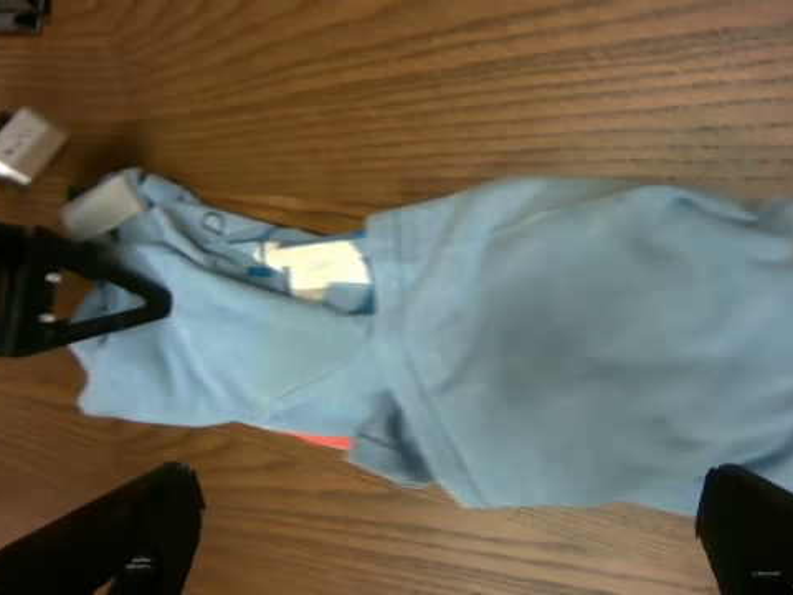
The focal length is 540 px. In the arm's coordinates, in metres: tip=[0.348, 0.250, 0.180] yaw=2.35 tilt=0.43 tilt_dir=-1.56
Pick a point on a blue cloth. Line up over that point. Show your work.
Blue cloth: at (598, 349)
Going straight down, the gripper lands at: (564, 322)
Offset right in the picture ≈ 0.016 m
Offset up in the picture ≈ -0.012 m
Picture right, in the arm's axes = (cos(yaw), sin(yaw)) = (cos(2.35), sin(2.35)) = (-0.703, 0.711)
Picture up, in the arm's axes = (-sin(yaw), cos(yaw)) = (-0.711, -0.703)
Move = offset right · picture right + offset up · picture up = 0.016 · (-0.703, 0.711) + (-0.012) · (-0.711, -0.703) = (-0.003, 0.020) m
New position = tip + move = (0.348, 0.250) + (-0.003, 0.020) = (0.345, 0.270) m
Length of the move = √((-0.003)² + 0.020²) = 0.02022 m
Lined up already (within 0.02 m)? 0.02022 ≥ 0.02, so no
